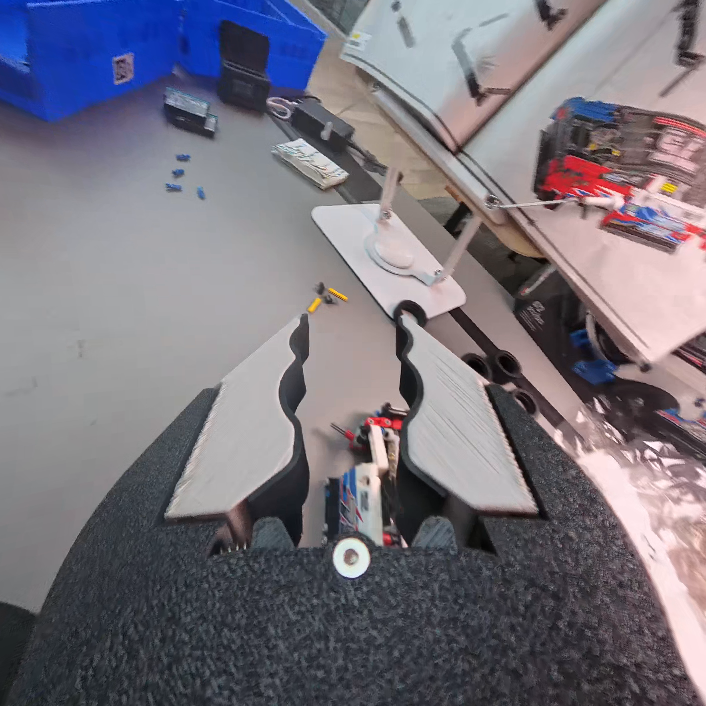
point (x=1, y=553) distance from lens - 17 centimeters
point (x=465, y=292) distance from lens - 50 centimeters
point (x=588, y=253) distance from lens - 27 centimeters
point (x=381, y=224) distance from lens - 50 centimeters
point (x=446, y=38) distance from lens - 29 centimeters
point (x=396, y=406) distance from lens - 33 centimeters
